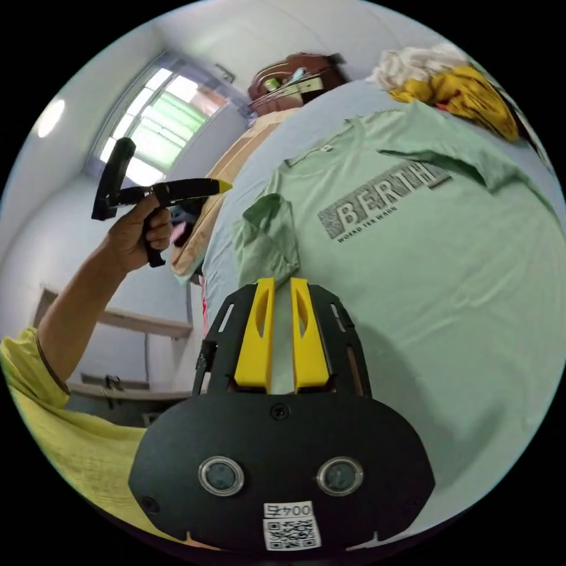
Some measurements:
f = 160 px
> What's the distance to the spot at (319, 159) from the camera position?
About 33.1 centimeters from the camera.
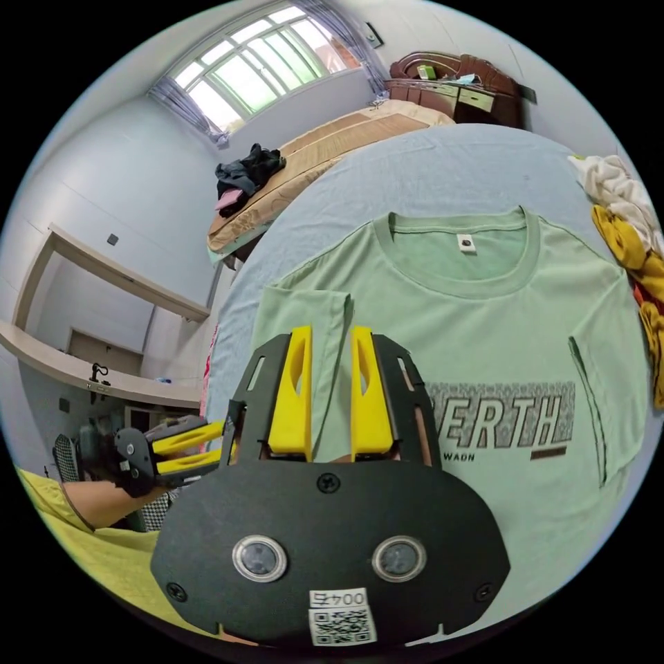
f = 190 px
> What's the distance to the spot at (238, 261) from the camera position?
About 228.4 centimeters from the camera.
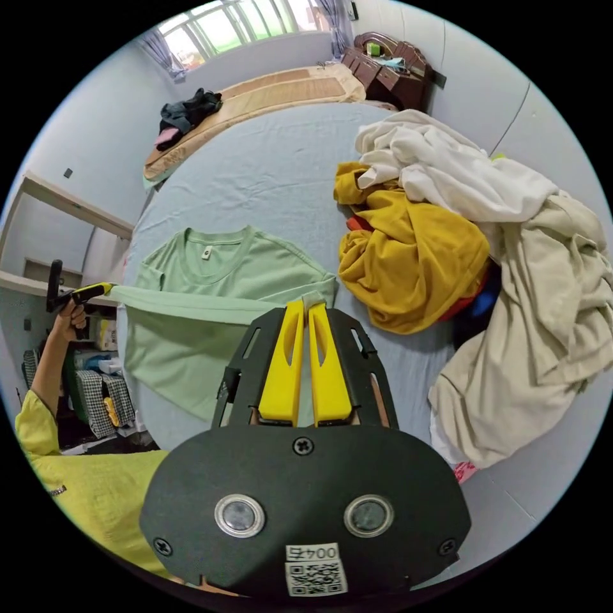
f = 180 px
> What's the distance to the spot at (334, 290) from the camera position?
About 36.9 centimeters from the camera.
